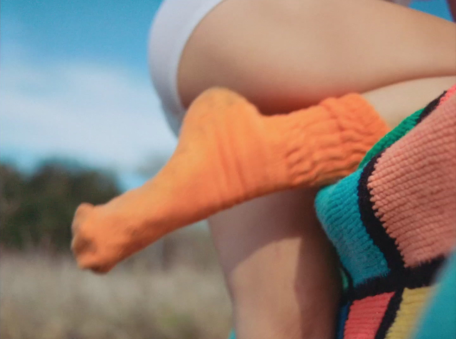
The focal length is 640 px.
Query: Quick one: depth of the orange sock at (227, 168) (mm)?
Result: Close to 669mm.
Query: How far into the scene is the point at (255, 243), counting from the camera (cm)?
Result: About 76.9cm.
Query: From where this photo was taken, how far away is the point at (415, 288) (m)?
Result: Close to 0.598m.
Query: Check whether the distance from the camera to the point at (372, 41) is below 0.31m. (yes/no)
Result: No
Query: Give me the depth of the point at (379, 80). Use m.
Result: 0.766m, roughly.
